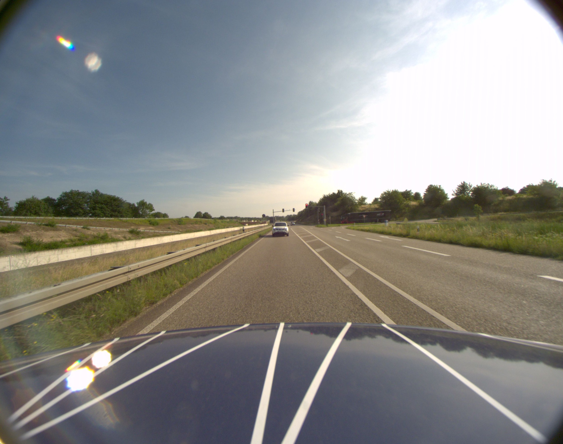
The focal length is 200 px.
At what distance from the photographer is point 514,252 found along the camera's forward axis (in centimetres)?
866

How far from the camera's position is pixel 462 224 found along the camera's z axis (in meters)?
20.7

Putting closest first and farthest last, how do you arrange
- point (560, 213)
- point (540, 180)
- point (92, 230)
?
1. point (92, 230)
2. point (560, 213)
3. point (540, 180)

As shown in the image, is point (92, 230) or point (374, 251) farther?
point (92, 230)

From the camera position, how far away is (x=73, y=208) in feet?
244

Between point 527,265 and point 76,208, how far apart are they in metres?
110

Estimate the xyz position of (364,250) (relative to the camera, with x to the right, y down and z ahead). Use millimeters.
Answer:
(4282, 1388, 10361)

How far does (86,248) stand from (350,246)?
1655 inches

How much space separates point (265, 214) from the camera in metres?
35.7

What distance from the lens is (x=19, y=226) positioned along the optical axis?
3578 cm

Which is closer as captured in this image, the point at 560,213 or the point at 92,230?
the point at 92,230

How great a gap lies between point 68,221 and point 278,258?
72588 millimetres

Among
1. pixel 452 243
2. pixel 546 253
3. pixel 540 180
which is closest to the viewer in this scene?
pixel 546 253

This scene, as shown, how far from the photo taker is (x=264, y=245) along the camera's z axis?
14.3 meters

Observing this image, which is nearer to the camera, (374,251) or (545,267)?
(545,267)

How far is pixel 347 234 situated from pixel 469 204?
263ft

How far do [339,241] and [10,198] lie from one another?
9982 cm

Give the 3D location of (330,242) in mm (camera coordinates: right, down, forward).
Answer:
(3421, 1331, 14044)

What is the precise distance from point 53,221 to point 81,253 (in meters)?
20.9

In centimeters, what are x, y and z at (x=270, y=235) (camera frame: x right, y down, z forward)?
(-148, 138, 2378)

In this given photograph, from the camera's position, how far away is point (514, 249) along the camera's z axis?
8744 millimetres

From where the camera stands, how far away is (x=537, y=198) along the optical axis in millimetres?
65770

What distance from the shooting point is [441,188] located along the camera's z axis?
72868 millimetres
